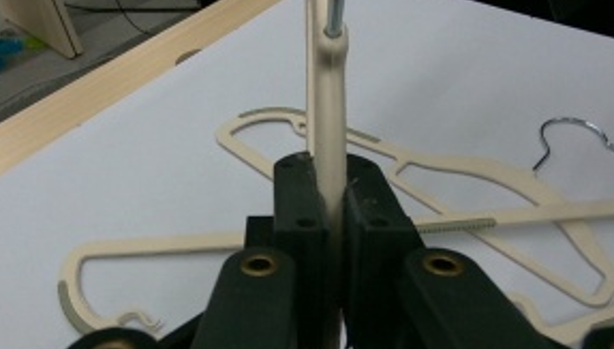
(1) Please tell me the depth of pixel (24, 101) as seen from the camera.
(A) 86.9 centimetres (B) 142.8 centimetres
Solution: B
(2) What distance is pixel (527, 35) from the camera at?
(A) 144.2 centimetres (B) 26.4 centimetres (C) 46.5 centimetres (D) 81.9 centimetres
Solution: C
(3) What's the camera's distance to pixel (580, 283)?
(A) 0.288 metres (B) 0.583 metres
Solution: A
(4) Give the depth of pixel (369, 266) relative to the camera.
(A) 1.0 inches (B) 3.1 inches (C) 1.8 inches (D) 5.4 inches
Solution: B
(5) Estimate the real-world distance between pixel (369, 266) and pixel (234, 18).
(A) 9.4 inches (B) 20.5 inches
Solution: B
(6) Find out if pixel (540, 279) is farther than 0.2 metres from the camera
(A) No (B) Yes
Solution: B
